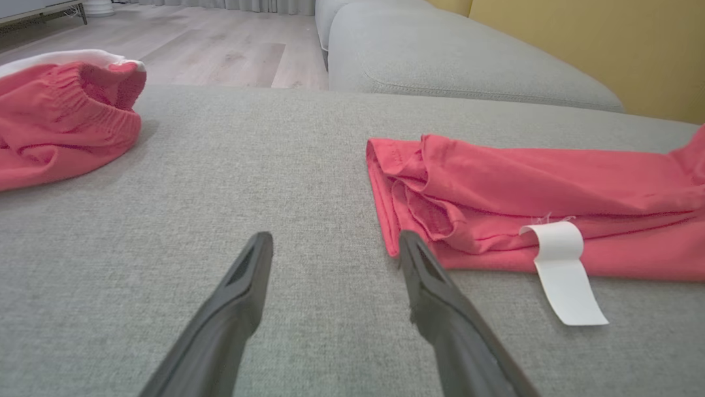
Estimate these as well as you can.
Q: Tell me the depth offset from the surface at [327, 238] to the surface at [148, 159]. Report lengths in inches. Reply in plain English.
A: The depth offset of the surface at [148, 159] relative to the surface at [327, 238] is 1.7 inches.
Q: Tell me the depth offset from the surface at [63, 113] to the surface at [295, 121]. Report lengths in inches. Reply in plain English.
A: The depth offset of the surface at [295, 121] relative to the surface at [63, 113] is 4.1 inches.
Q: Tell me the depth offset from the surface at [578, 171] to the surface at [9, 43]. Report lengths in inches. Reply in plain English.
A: The depth offset of the surface at [9, 43] relative to the surface at [578, 171] is 57.6 inches.
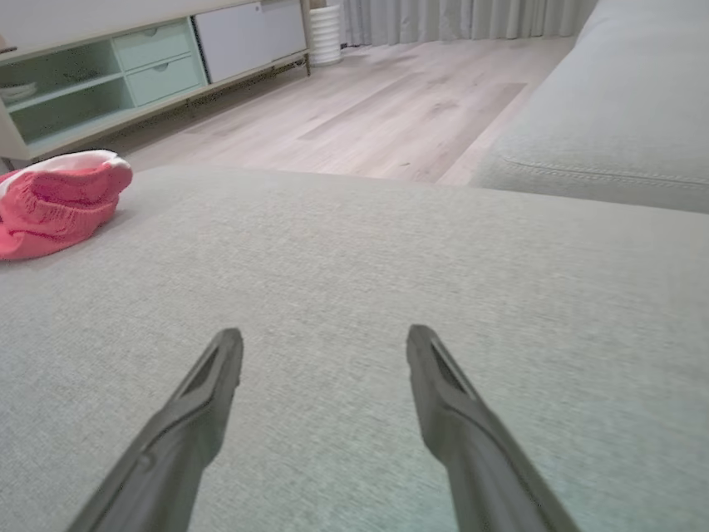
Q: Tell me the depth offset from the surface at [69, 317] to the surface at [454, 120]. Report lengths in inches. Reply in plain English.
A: The depth offset of the surface at [454, 120] relative to the surface at [69, 317] is 59.6 inches.
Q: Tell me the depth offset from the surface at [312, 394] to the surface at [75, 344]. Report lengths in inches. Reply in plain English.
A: The depth offset of the surface at [75, 344] relative to the surface at [312, 394] is 2.1 inches.
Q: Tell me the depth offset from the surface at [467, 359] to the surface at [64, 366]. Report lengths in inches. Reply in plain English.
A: The depth offset of the surface at [64, 366] relative to the surface at [467, 359] is 1.2 inches.
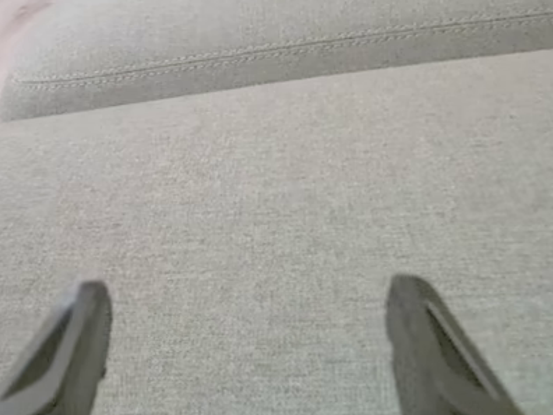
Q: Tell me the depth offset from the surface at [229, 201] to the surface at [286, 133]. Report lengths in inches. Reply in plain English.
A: The depth offset of the surface at [286, 133] relative to the surface at [229, 201] is 2.0 inches.
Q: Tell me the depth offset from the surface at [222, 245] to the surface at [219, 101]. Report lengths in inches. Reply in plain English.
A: The depth offset of the surface at [219, 101] relative to the surface at [222, 245] is 5.3 inches.
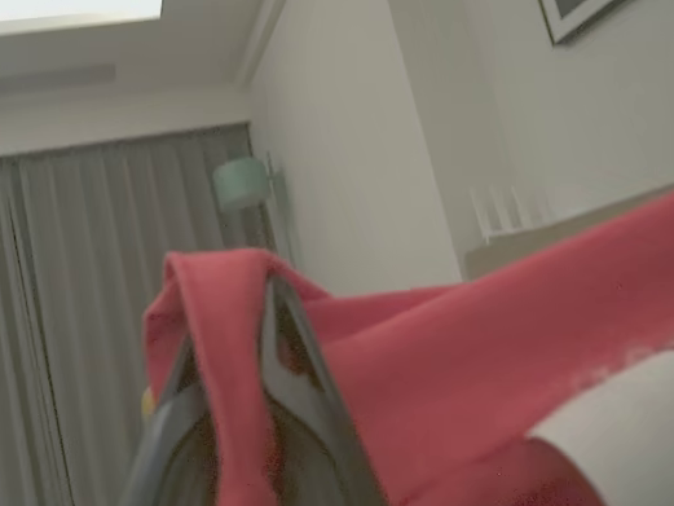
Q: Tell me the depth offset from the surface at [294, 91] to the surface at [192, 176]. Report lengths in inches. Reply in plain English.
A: The depth offset of the surface at [192, 176] relative to the surface at [294, 91] is 26.8 inches.
